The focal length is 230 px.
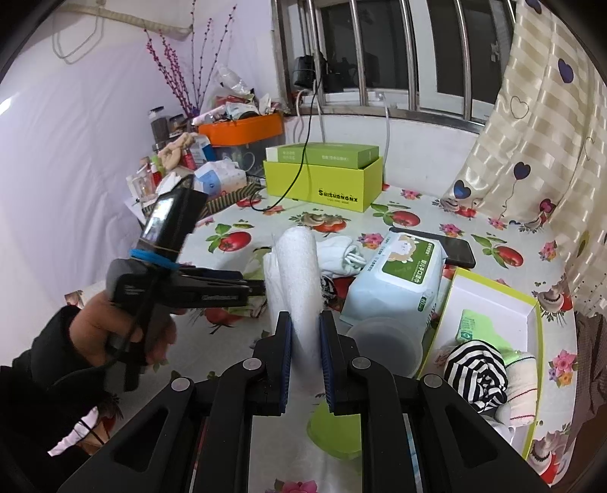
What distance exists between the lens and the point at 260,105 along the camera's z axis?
65.2cm

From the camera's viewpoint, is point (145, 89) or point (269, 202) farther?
point (145, 89)

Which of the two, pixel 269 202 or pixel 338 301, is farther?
pixel 269 202

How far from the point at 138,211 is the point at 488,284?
99.0 centimetres

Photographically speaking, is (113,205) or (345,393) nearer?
(345,393)

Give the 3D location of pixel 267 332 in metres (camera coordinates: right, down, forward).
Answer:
(-0.043, 0.090, 0.270)

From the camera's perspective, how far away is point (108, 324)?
0.427 ft

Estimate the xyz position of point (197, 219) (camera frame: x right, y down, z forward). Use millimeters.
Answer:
(-92, -33, 186)

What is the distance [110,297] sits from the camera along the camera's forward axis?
0.423 ft

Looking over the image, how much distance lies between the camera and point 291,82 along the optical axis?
612 mm

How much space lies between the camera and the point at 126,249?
97.0 centimetres

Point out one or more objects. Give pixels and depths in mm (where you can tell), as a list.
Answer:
- clear plastic tub (383,341)
- white rolled towel (298,266): 134 mm
- phone (455,248): 347 mm

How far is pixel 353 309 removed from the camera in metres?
0.24

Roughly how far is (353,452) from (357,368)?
0.324 feet

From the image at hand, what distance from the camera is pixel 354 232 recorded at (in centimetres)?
42.6

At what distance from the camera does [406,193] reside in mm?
554

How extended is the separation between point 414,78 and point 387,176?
0.29m

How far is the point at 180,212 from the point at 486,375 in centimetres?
29.7
